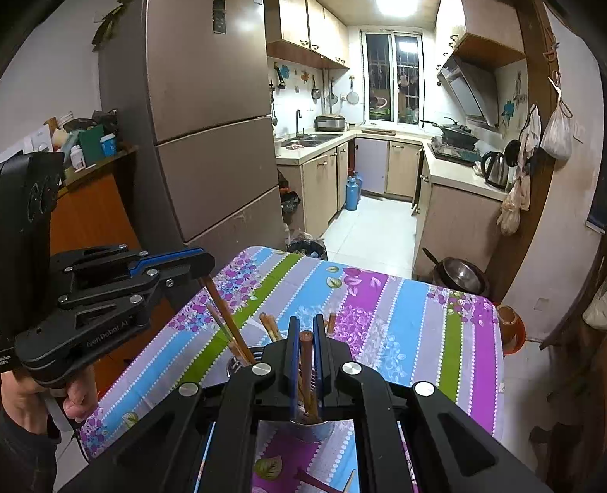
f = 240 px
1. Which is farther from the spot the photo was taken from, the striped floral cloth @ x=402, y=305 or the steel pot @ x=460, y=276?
the steel pot
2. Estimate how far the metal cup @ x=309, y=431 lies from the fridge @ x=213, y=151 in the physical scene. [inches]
about 32.2 inches
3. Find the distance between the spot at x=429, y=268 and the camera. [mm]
about 1432 millimetres
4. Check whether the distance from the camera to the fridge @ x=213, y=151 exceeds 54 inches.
no
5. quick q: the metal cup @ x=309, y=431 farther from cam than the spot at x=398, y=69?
no
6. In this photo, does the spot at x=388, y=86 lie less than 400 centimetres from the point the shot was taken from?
yes
